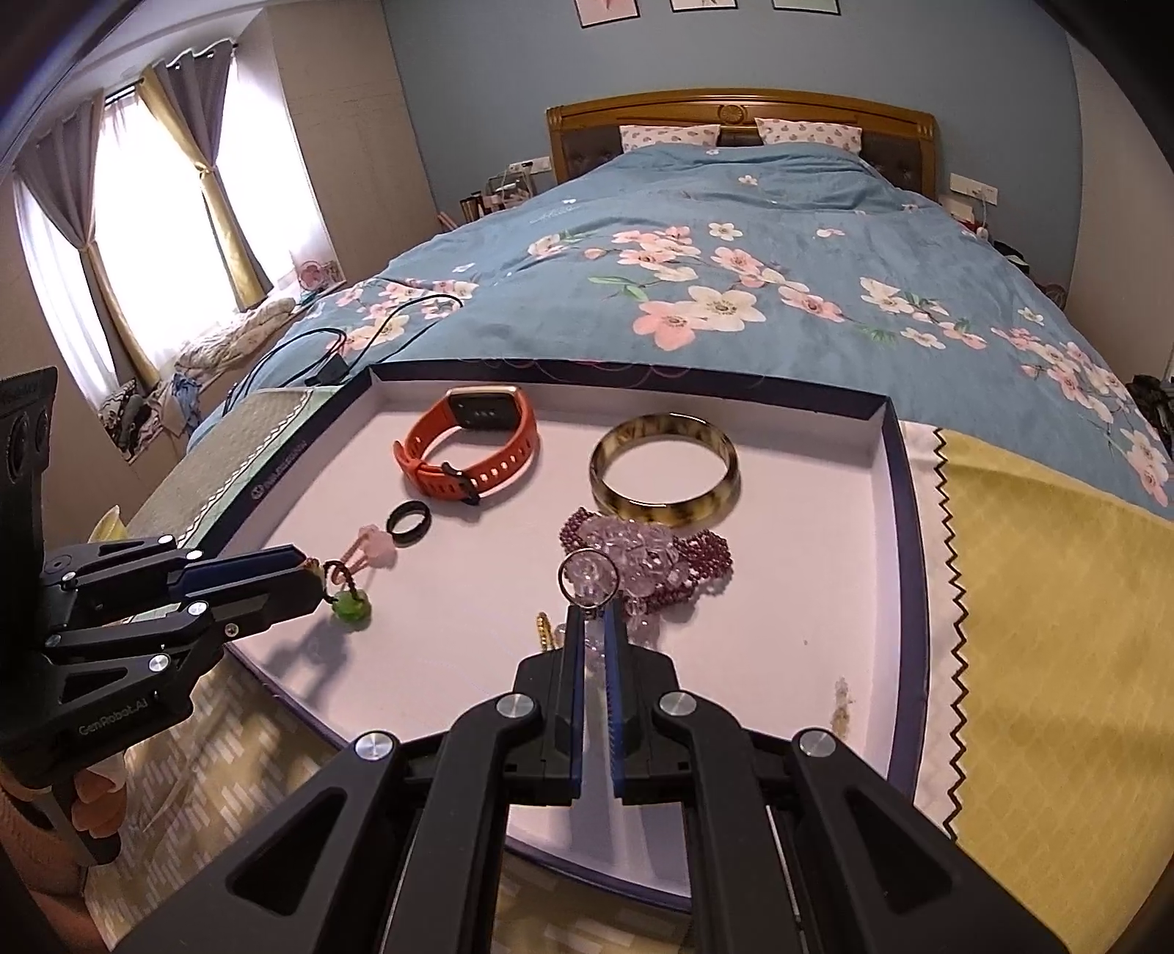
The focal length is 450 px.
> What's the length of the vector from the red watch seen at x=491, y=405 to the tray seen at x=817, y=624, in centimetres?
17.5 centimetres.
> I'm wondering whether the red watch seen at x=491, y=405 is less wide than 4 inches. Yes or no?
Yes.
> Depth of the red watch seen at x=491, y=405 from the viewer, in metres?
0.217 metres.
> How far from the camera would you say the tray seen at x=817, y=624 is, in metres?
0.132 metres.
